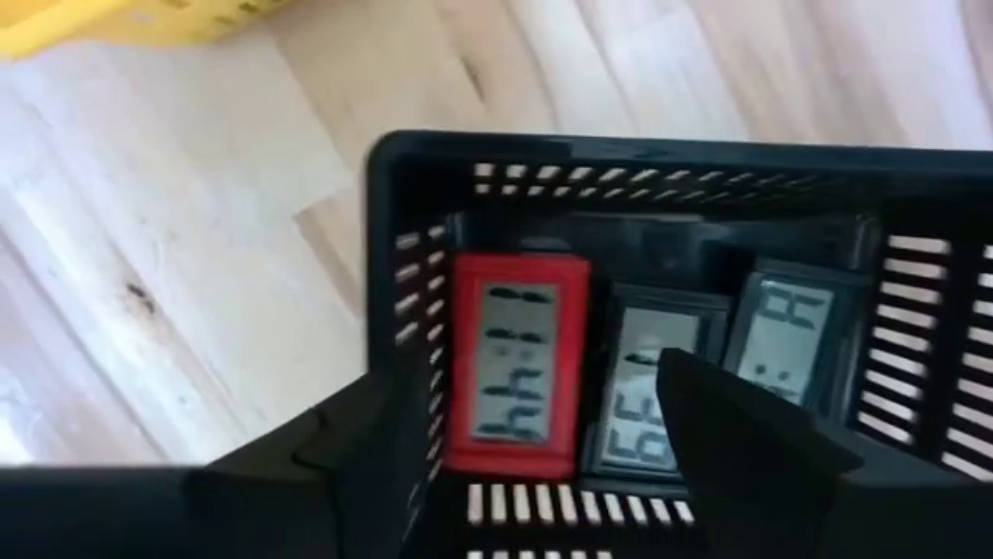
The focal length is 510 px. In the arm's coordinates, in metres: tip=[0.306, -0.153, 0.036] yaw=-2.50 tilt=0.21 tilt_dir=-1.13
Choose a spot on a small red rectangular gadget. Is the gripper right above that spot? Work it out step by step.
Small red rectangular gadget: at (517, 365)
Where the gripper would land: (532, 334)
Gap right in the image ≈ -0.004 m
Gap up in the image ≈ -0.008 m
Image right, in the arm's axes = (cos(yaw), sin(yaw)) = (cos(-2.50), sin(-2.50)) = (-0.801, -0.598)
Image up, in the arm's axes = (-sin(yaw), cos(yaw)) = (0.598, -0.801)
Move = gap right × image right + gap up × image up = -0.004 × (-0.801, -0.598) + (-0.008) × (0.598, -0.801) = (-0.002, 0.009) m
Goal = tip + move = (0.306, -0.153) + (-0.002, 0.009) = (0.304, -0.144) m
Length of the move = √((-0.002)² + 0.009²) = 0.009 m
Lined up (within 0.02 m)? 0.009 < 0.02, so yes
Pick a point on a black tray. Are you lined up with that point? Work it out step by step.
Black tray: at (622, 156)
Where the gripper would land: (532, 334)
Gap right in the image ≈ 0.012 m
Gap up in the image ≈ 0.043 m
Image right, in the arm's axes = (cos(yaw), sin(yaw)) = (cos(-2.50), sin(-2.50)) = (-0.801, -0.598)
Image up, in the arm's axes = (-sin(yaw), cos(yaw)) = (0.598, -0.801)
Move = gap right × image right + gap up × image up = 0.012 × (-0.801, -0.598) + 0.043 × (0.598, -0.801) = (0.016, -0.042) m
Goal = tip + move = (0.306, -0.153) + (0.016, -0.042) = (0.322, -0.195) m
Length of the move = √(0.016² + (-0.042)²) = 0.045 m
Lined up (within 0.02 m)? 0.045 ≥ 0.02, so no
